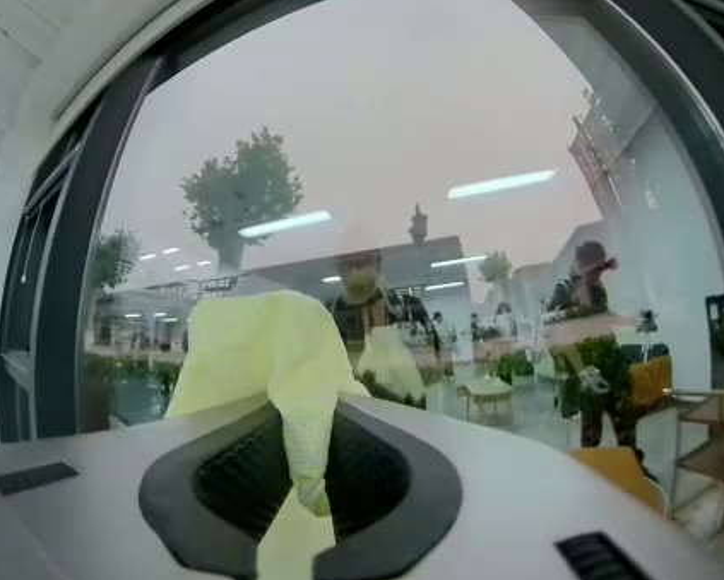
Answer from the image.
depth reading for the spot at pixel (146, 71) = 24.6 inches
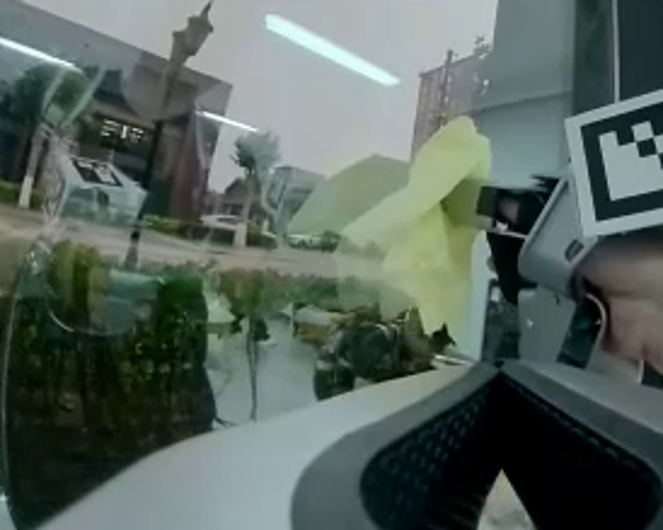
depth reading for the spot at pixel (618, 248) = 5.1 inches
